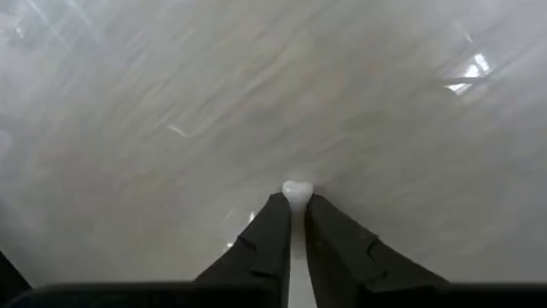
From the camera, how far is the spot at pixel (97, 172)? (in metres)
0.126 m

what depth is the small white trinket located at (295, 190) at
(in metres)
0.105 m

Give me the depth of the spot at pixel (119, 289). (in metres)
0.035 m

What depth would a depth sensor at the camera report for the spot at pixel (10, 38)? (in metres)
0.121 m

